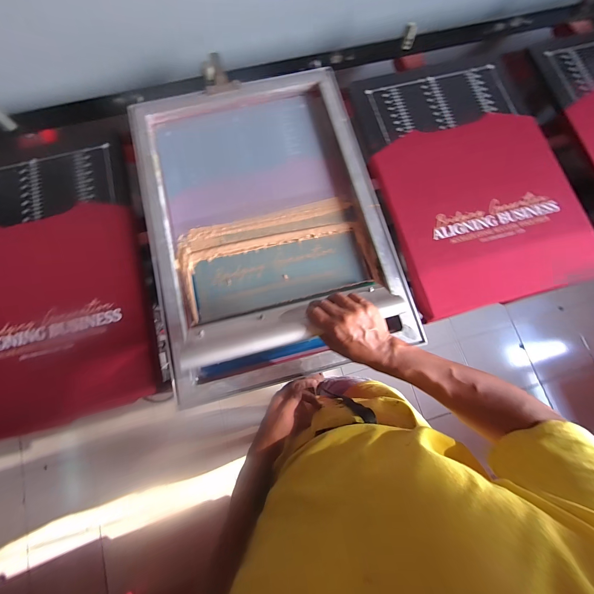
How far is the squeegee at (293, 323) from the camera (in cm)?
45.8
